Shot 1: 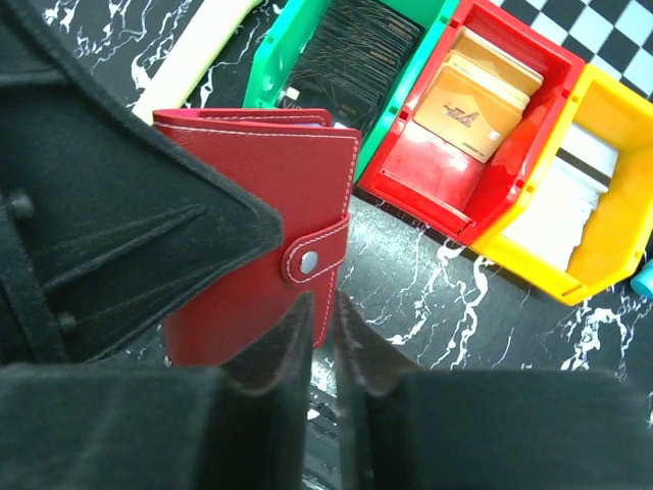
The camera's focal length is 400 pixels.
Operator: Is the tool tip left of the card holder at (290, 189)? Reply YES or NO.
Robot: NO
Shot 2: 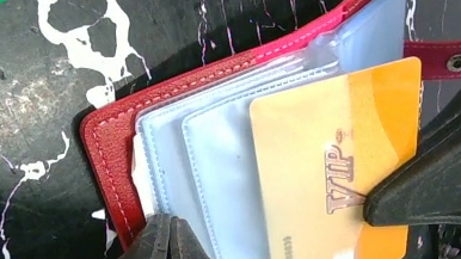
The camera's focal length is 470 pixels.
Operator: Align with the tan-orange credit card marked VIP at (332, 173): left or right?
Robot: right
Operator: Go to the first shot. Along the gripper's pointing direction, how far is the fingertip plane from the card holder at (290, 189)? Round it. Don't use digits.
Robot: three centimetres
